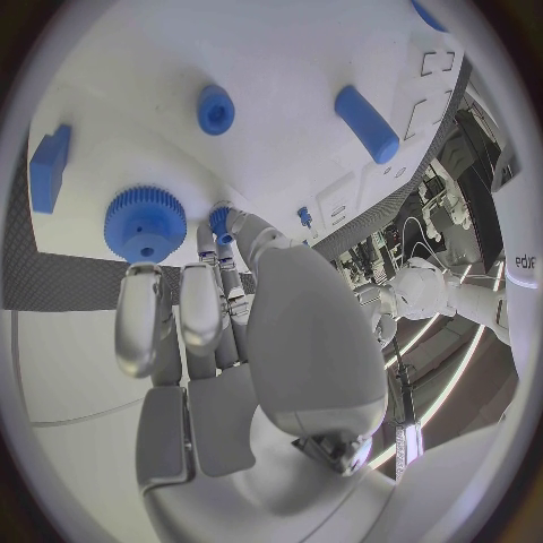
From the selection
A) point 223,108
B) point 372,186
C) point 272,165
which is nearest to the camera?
point 223,108

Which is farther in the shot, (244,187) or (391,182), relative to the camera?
(391,182)

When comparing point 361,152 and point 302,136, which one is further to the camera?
point 361,152

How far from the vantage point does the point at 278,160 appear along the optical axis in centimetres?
9.3

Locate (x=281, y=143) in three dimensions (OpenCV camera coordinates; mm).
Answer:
(9, -62, 80)

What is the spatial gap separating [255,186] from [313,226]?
148 mm

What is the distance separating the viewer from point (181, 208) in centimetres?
9.3

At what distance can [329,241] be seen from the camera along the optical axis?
0.349 metres

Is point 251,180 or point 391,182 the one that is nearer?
point 251,180

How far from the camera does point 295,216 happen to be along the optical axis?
18.3 centimetres

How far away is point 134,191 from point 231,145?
6.0 cm

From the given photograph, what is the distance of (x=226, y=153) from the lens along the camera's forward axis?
0.075 m

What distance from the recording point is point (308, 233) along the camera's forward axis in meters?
0.243

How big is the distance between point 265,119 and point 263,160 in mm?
26

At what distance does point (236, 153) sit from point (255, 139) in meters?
0.012

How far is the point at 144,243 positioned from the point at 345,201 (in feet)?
0.763

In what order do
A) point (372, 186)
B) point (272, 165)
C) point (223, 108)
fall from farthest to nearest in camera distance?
point (372, 186) > point (272, 165) > point (223, 108)

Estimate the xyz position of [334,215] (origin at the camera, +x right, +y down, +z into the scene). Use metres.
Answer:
(0.105, -0.069, 0.218)

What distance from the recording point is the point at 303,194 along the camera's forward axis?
0.148 meters

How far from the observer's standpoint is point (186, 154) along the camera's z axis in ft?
0.218

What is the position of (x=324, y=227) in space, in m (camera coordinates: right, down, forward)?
(0.100, -0.060, 0.250)

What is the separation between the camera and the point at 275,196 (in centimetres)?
13.3

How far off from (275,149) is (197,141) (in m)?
0.047
